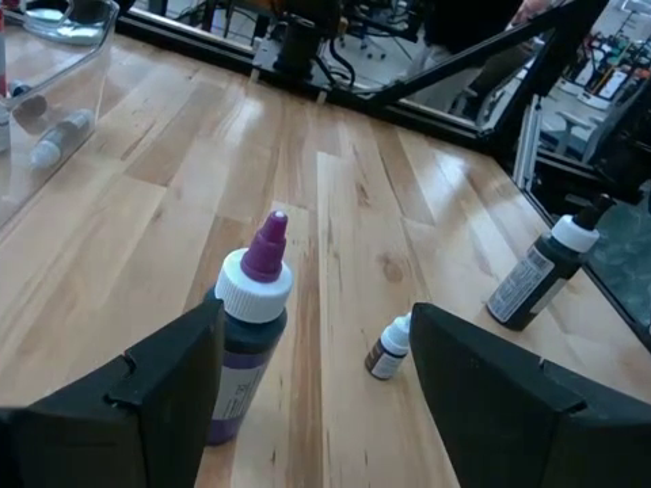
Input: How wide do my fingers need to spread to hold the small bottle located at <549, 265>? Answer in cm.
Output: About 3.4 centimetres.
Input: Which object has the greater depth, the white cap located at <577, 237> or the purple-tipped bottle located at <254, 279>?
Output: The white cap.
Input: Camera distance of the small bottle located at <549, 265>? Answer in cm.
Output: About 31.8 centimetres.
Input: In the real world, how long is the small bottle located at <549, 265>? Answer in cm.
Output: About 11.8 centimetres.
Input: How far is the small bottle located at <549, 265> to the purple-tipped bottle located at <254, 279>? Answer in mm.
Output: About 262 millimetres.
